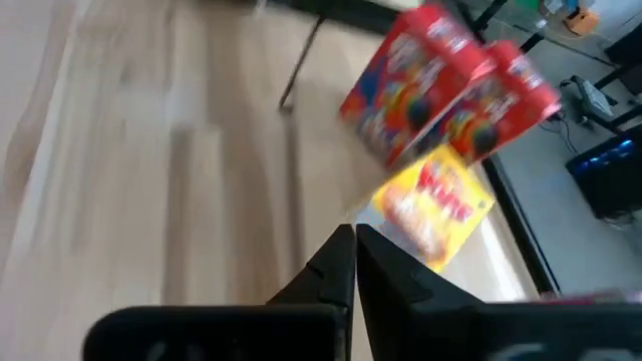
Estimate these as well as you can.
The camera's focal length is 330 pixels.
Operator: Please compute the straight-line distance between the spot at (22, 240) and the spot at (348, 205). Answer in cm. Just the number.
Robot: 23.0
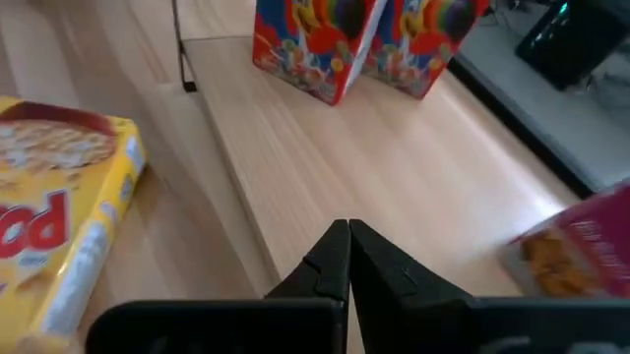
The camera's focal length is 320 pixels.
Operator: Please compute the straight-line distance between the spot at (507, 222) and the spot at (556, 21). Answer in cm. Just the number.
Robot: 266.2
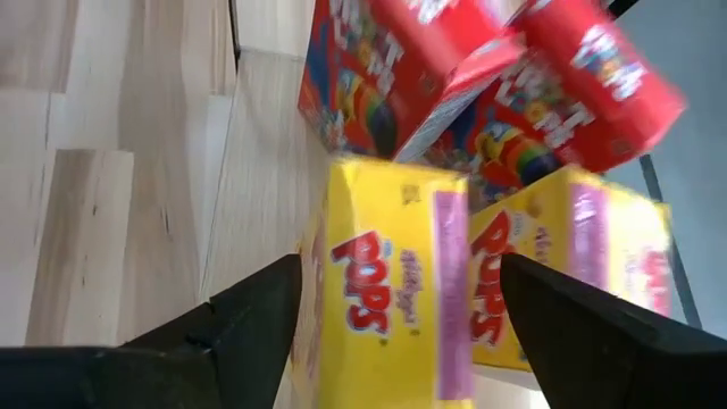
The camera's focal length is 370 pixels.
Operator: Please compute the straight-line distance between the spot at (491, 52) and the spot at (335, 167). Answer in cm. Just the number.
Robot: 7.3
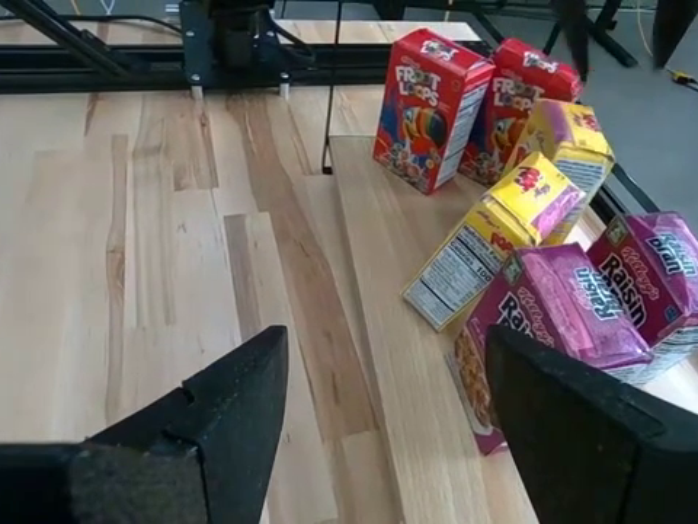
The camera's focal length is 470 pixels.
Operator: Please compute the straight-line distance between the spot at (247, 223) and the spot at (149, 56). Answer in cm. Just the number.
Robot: 30.0
